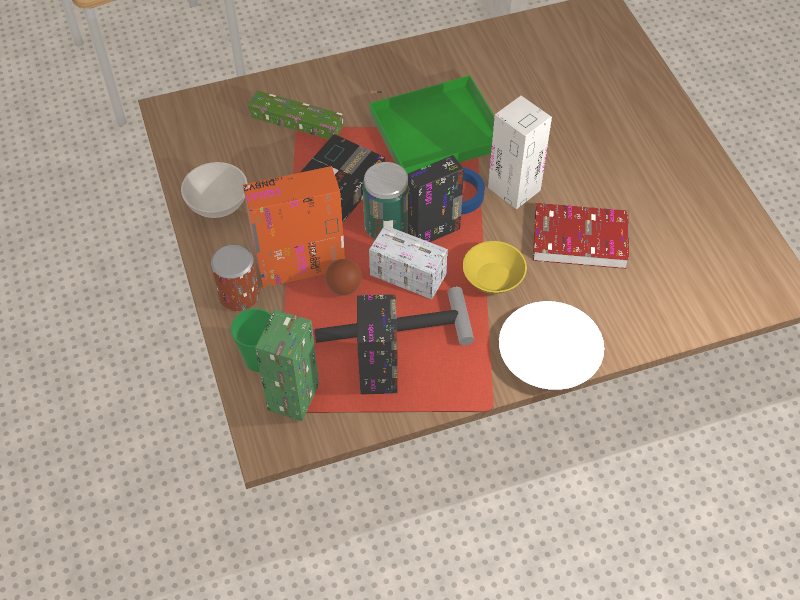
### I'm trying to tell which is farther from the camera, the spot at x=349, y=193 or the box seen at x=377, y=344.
The spot at x=349, y=193

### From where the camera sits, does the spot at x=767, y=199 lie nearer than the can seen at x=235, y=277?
Nope

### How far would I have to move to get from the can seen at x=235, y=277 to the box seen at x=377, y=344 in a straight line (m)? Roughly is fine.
0.3 meters

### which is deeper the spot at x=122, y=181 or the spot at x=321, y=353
The spot at x=122, y=181

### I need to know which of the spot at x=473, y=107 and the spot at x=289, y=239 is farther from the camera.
The spot at x=473, y=107

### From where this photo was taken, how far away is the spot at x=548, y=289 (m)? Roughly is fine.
2.1 meters

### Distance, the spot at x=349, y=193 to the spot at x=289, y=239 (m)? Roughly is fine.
0.2 meters

